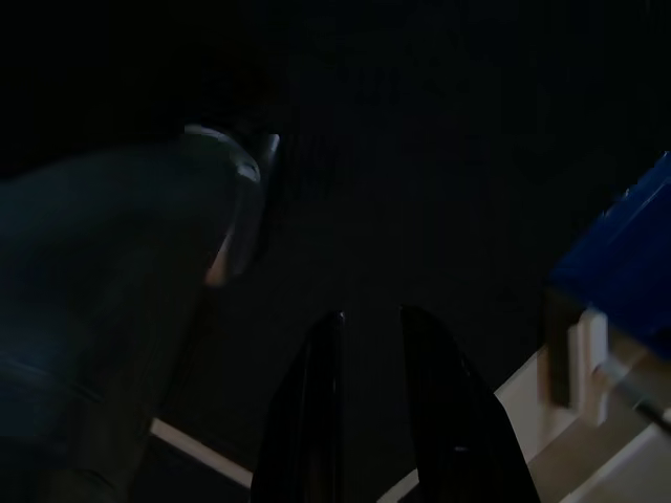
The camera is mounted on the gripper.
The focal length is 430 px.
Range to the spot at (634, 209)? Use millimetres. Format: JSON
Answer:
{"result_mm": 625}
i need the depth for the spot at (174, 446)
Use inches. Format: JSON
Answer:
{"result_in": 29}
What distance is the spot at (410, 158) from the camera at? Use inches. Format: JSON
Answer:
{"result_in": 23}
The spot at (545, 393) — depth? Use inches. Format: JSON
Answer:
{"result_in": 27}
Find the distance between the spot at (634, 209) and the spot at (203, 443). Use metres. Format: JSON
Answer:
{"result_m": 0.80}
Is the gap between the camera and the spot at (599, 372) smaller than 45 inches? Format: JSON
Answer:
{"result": true}
